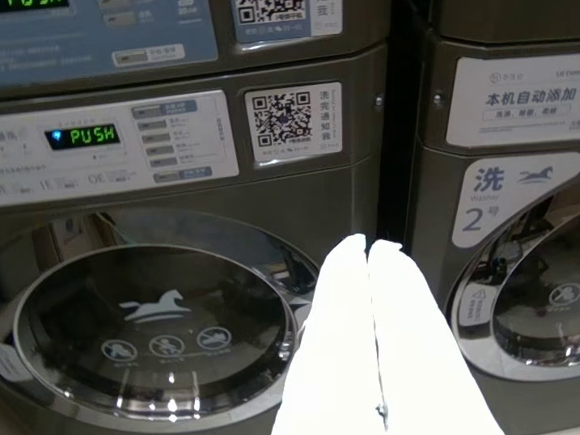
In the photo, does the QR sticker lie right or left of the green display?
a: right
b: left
a

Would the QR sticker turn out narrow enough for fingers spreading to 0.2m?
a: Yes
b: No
a

